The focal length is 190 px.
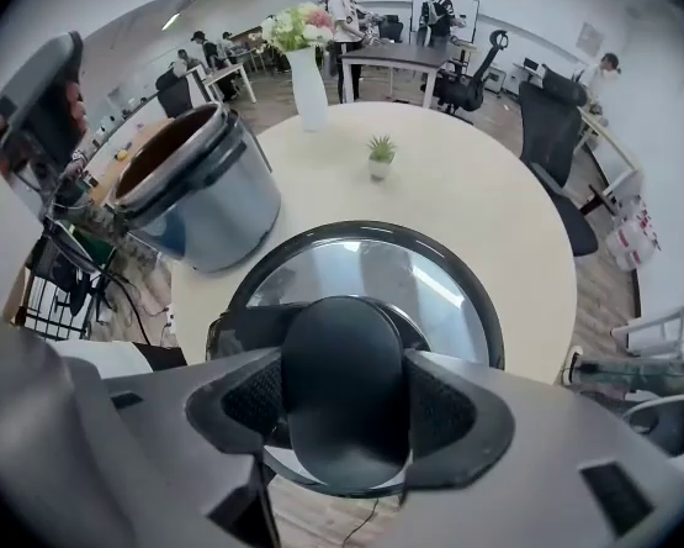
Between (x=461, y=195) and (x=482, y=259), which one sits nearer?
(x=482, y=259)

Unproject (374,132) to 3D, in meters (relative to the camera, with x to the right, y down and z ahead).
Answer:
(0.090, -0.400, 0.439)

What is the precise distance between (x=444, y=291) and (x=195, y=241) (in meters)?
0.32

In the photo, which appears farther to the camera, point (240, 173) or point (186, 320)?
point (186, 320)

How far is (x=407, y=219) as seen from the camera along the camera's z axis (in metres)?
0.33

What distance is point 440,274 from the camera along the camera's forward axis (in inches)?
5.32

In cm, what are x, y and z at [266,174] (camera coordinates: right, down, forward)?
(-13.2, -17.1, 28.5)

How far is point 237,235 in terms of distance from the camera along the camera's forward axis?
0.27 metres

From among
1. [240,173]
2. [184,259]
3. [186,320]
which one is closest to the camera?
[240,173]

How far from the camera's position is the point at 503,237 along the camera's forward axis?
0.944 ft

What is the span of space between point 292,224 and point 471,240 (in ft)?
1.12

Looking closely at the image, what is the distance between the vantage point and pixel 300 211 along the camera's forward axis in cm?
35.9

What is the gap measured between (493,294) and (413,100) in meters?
2.95

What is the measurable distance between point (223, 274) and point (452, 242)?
434 mm

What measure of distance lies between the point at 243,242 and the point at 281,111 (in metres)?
2.96

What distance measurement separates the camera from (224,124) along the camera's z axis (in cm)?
16.9

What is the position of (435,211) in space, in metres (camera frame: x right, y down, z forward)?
(0.183, -0.120, 0.325)

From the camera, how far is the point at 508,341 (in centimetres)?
22.7

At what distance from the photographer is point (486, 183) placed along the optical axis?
33.9 cm

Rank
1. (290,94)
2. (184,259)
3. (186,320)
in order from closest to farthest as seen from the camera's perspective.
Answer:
(184,259), (186,320), (290,94)

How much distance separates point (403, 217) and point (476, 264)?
15.6 cm

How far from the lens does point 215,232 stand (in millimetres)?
237

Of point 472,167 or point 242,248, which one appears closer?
point 242,248
